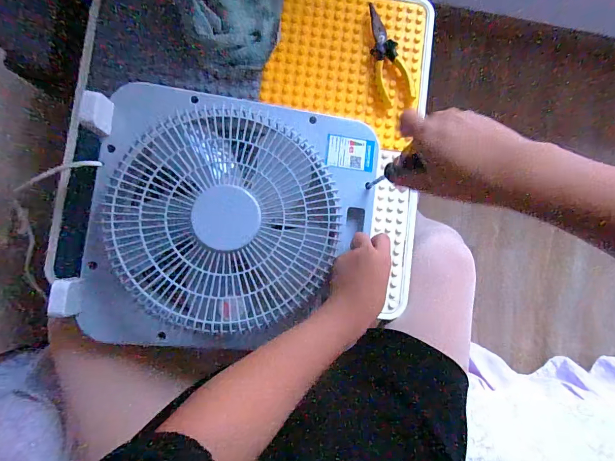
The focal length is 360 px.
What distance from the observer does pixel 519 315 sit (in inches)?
37.50

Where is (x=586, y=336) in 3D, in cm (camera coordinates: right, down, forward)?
(73.6, 28.2, 88.5)

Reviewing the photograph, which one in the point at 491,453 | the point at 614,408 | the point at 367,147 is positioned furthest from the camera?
the point at 614,408

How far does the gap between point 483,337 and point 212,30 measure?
0.960 metres

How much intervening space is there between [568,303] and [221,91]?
982mm

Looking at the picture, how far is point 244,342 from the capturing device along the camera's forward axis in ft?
1.345

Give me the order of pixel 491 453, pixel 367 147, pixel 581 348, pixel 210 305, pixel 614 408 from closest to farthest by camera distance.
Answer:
pixel 210 305 < pixel 367 147 < pixel 491 453 < pixel 614 408 < pixel 581 348

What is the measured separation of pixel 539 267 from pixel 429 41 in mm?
704

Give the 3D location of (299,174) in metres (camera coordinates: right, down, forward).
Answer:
(-0.008, -0.064, 0.422)

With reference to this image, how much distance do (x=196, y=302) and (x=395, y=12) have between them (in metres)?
0.521

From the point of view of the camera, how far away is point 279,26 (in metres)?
0.546

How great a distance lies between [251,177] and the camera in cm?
42.2

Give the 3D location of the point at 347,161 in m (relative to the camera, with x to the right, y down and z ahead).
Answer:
(0.054, -0.093, 0.486)

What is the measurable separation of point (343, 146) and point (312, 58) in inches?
6.78

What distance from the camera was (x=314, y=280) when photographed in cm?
42.1

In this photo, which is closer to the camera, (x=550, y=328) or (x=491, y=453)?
(x=491, y=453)

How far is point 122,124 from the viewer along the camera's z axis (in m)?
0.471

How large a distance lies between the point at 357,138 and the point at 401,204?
12.5 cm

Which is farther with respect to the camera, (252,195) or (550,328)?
(550,328)

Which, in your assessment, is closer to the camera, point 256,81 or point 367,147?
point 367,147

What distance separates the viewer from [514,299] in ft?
3.136

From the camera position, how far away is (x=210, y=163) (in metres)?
0.418

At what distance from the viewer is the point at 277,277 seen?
16.36 inches
